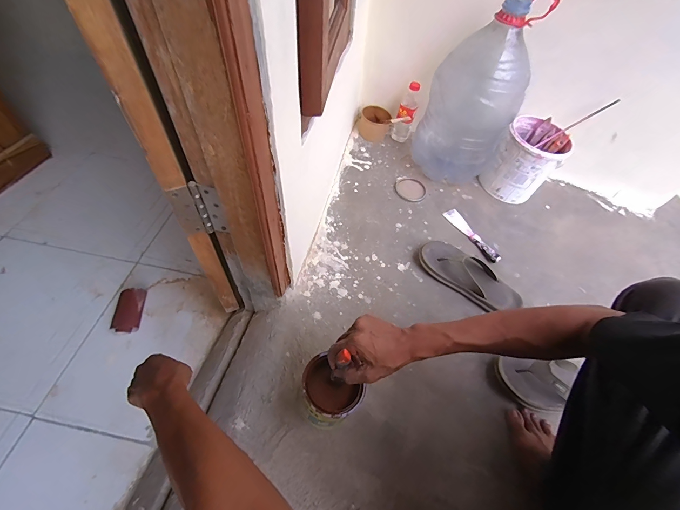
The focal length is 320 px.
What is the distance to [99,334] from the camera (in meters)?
0.782

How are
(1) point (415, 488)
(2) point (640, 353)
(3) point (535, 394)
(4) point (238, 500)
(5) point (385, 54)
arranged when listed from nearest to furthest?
(4) point (238, 500) → (2) point (640, 353) → (1) point (415, 488) → (3) point (535, 394) → (5) point (385, 54)

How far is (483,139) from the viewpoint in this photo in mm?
868

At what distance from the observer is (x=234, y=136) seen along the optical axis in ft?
1.260

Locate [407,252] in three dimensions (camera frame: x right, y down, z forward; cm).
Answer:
(17.8, -0.5, 84.6)

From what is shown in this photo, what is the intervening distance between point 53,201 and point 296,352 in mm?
933

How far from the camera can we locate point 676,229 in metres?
1.031

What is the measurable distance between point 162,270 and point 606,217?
1.338 metres

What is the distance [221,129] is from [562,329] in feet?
1.584

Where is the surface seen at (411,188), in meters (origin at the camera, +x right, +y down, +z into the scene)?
(0.218, -0.202, 0.979)

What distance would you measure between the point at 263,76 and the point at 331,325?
489 mm

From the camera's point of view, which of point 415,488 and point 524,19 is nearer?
point 415,488

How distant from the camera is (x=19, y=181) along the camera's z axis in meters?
1.047

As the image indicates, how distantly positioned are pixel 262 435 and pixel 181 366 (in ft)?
0.644

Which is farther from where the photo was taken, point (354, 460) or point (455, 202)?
point (455, 202)

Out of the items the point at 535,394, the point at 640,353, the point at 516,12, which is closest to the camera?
the point at 640,353

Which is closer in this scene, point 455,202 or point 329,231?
point 329,231

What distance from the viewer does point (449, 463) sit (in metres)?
0.573

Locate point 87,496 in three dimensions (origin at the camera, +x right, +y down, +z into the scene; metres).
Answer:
(-0.479, 0.459, 0.614)

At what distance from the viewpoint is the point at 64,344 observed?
2.514ft

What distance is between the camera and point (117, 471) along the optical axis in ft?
2.113

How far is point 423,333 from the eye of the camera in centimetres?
45.4

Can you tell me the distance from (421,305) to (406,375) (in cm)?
17.5
